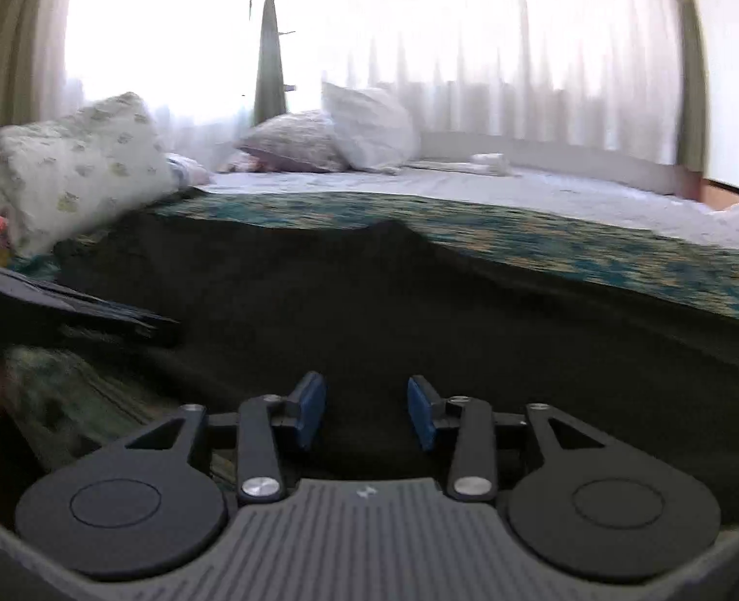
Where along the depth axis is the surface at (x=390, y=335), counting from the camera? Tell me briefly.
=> Roughly 219 mm.
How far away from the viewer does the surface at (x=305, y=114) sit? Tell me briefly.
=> About 1238 mm.
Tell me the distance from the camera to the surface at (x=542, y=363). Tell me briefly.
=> Somewhere near 189 mm.
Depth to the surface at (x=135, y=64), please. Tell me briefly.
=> Approximately 1072 mm.
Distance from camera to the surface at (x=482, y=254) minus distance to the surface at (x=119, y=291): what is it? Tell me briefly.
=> Looks like 121 mm.
